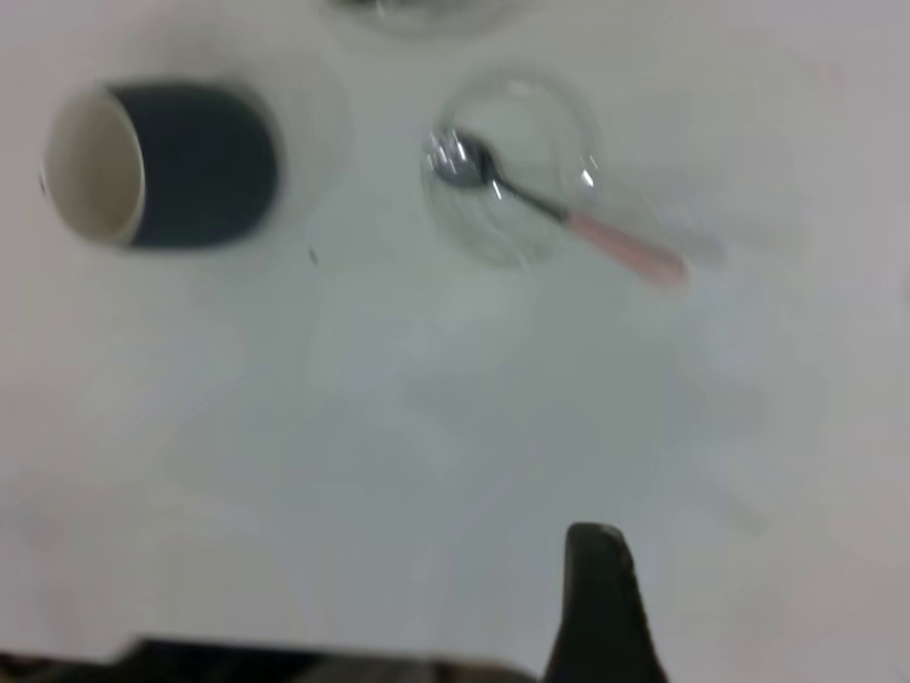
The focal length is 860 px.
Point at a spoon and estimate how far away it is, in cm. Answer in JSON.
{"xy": [459, 157], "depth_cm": 41.4}
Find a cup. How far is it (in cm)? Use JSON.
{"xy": [152, 164], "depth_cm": 40.1}
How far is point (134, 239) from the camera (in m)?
0.419
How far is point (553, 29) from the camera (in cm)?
37.6
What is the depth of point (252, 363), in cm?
52.4
